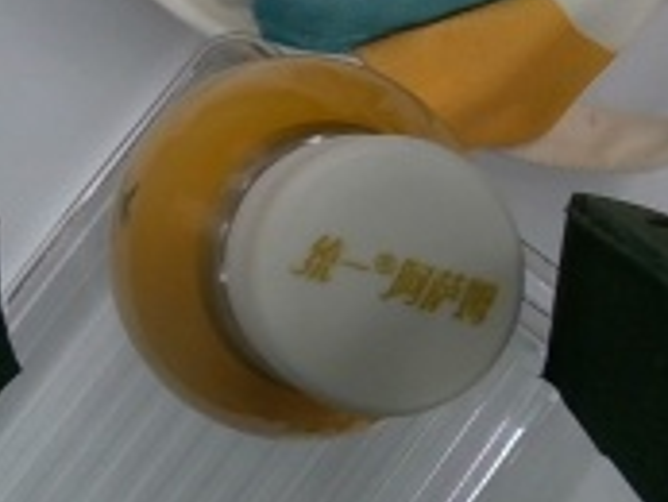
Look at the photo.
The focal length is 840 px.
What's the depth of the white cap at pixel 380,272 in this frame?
8.7 cm

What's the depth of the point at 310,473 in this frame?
26.4 cm

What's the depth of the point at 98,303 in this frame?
24.5 cm

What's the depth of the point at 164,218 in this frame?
11.5 cm

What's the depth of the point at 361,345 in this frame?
8.7 cm

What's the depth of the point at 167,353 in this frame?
12.5 cm

